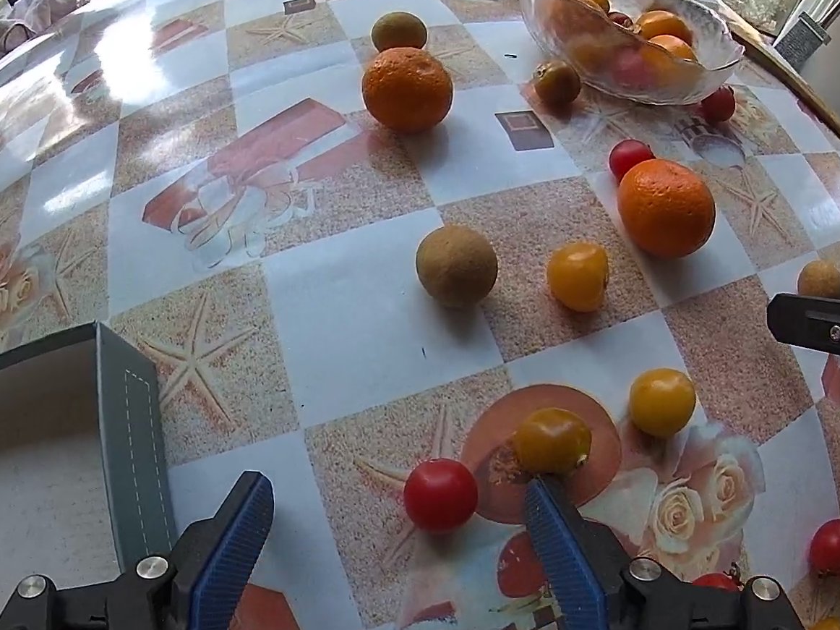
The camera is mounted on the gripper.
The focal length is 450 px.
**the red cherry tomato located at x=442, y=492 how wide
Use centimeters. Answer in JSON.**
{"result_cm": 2.0}

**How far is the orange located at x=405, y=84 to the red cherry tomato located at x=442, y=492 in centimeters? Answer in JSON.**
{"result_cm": 14.0}

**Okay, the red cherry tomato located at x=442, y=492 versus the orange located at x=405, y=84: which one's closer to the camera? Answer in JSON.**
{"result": "red cherry tomato"}

